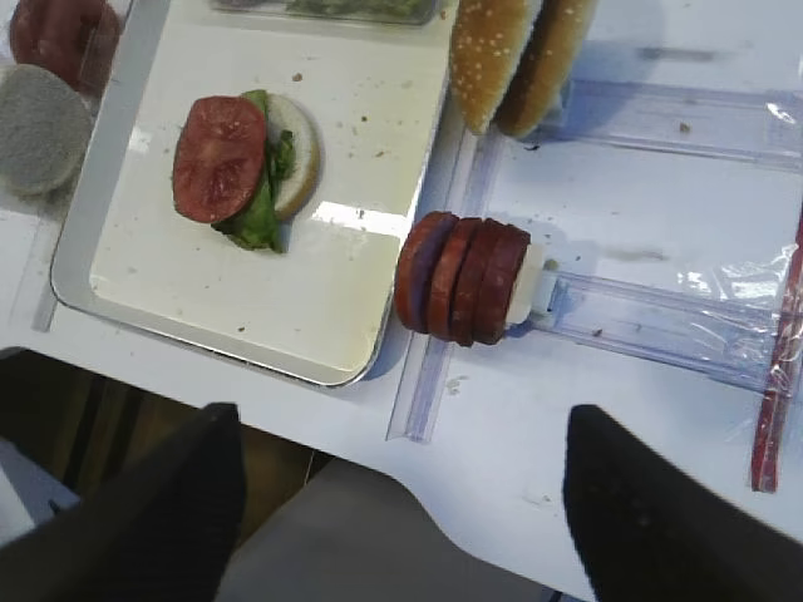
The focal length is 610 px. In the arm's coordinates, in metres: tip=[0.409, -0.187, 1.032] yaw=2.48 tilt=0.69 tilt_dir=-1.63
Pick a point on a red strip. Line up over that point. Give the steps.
Red strip: at (762, 458)
Spot straight below the gripper: (580, 415)
Gap right in the picture ~ 0.081 m
Gap up in the picture ~ -0.017 m
Picture right, in the arm's axes = (cos(yaw), sin(yaw)) = (cos(2.48), sin(2.48)) = (-0.789, 0.614)
Picture up, in the arm's axes = (-sin(yaw), cos(yaw)) = (-0.614, -0.789)
Move = gap right * picture right + gap up * picture up = 0.081 * (-0.789, 0.614) + (-0.017) * (-0.614, -0.789) = (-0.053, 0.063) m
Target = tip + move = (0.409, -0.187) + (-0.053, 0.063) = (0.356, -0.124) m
Distance to move = sqrt((-0.053)**2 + 0.063**2) = 0.082 m
Already lined up (within 0.02 m)? 0.082 >= 0.02, so no
